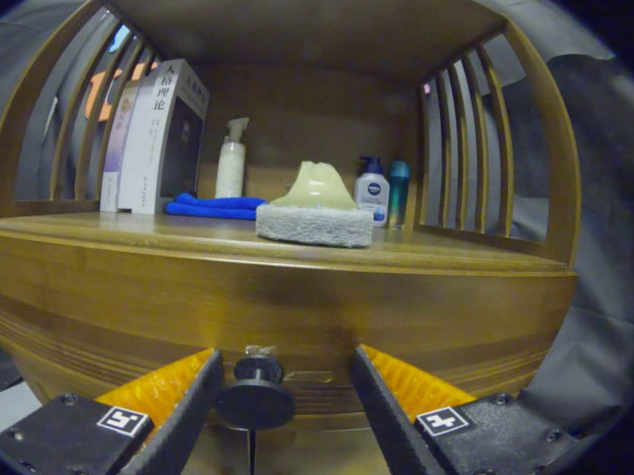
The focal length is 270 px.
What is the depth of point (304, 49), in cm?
37.1
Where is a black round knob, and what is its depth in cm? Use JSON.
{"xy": [254, 404], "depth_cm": 10.1}
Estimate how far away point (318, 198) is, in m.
0.16
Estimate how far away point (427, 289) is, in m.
0.14
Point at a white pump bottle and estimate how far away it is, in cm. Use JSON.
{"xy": [232, 154], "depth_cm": 42.2}
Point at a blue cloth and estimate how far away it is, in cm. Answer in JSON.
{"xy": [225, 207], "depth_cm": 33.9}
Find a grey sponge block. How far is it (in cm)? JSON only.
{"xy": [296, 223], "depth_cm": 15.7}
